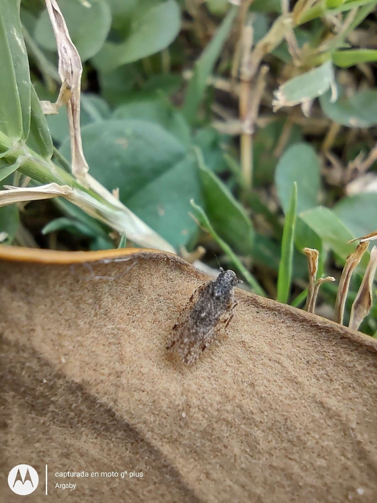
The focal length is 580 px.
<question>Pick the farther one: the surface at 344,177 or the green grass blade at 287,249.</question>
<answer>the surface at 344,177</answer>
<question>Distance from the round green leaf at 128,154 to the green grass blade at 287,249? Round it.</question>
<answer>1in</answer>
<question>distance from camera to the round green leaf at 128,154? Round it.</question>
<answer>3in</answer>
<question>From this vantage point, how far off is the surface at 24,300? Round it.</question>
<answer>2in</answer>
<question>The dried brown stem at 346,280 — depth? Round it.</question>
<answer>3in</answer>
